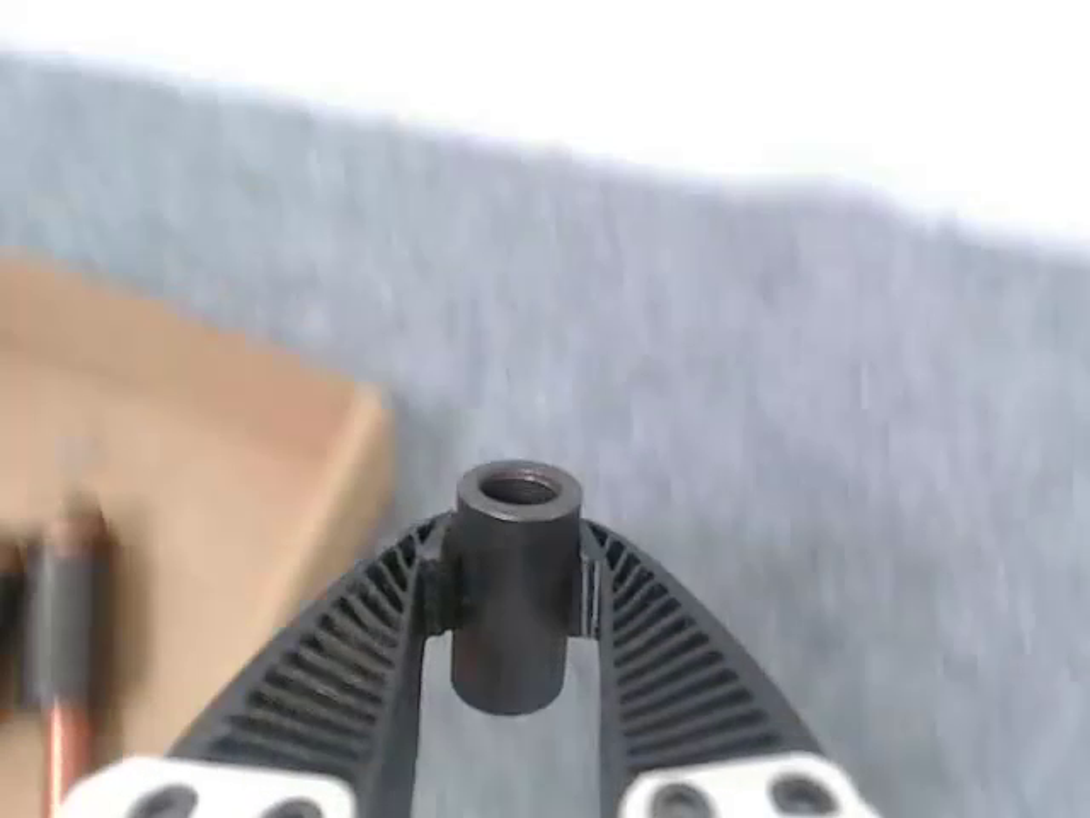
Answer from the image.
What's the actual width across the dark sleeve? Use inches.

Approximately 0.8 inches.

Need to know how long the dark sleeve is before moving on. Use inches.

Approximately 1.5 inches.

